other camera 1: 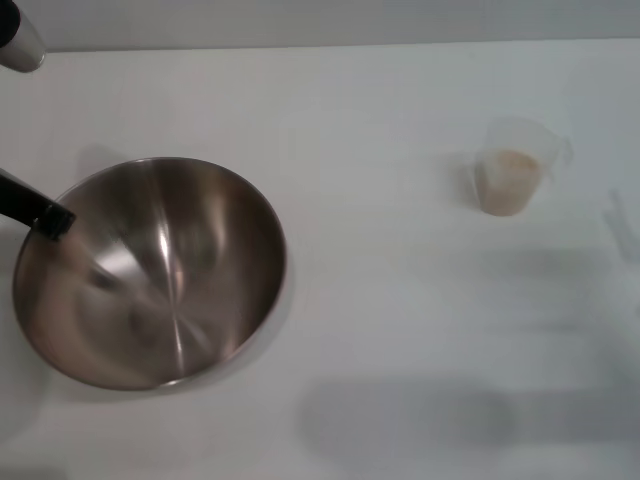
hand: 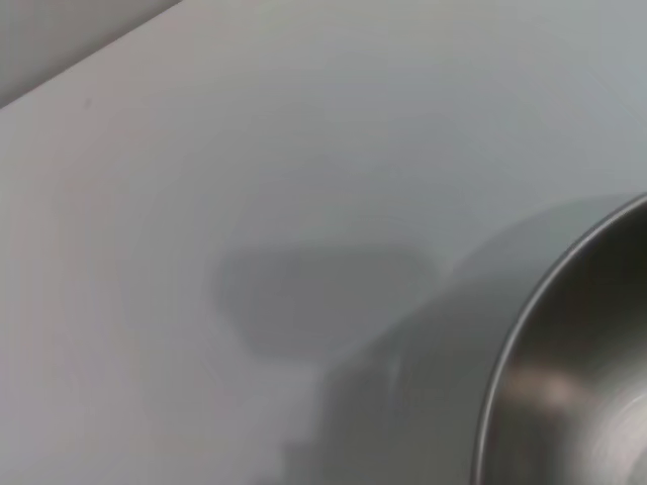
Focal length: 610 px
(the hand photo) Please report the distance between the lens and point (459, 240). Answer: It's about 29.0 cm away.
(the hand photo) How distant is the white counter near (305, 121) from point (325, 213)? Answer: My estimate is 5.6 cm.
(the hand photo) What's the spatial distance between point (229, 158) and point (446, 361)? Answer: Around 15.3 cm, point to point.
